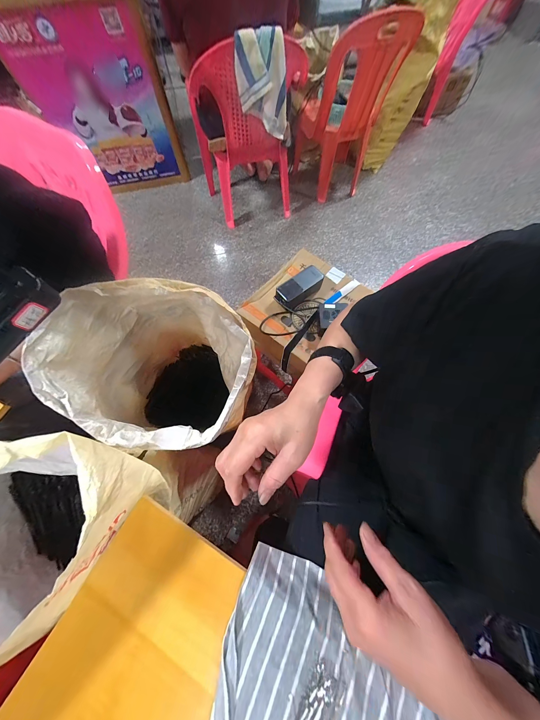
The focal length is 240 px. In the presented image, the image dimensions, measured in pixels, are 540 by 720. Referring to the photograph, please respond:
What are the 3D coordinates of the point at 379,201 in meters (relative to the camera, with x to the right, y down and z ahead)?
(0.653, -0.945, 1.406)

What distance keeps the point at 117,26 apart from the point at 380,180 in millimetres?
1411

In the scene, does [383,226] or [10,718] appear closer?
[10,718]

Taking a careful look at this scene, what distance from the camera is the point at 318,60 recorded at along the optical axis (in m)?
1.12

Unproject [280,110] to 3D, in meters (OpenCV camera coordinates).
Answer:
(0.037, -0.874, 0.829)

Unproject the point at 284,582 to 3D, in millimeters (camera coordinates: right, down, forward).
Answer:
(21, 312, 332)

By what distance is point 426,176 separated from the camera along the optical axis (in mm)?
1460

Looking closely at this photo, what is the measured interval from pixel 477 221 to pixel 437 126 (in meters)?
0.90

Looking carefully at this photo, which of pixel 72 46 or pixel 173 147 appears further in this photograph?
pixel 173 147

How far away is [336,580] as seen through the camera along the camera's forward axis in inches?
8.90

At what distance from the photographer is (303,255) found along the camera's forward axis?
0.68m

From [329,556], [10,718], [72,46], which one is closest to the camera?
[329,556]

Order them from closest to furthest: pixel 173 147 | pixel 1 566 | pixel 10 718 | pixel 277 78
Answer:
pixel 10 718
pixel 1 566
pixel 277 78
pixel 173 147

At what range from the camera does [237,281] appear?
1173 mm

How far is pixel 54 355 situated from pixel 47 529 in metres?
0.43

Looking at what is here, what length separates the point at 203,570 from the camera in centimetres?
32.8

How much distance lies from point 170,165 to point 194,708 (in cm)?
194.8

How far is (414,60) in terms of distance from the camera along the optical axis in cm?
101.8

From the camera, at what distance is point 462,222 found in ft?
4.43

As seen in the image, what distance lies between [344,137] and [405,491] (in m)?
1.68

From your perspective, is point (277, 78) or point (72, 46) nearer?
point (277, 78)

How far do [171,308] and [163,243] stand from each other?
90.8 cm

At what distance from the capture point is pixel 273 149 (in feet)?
3.41
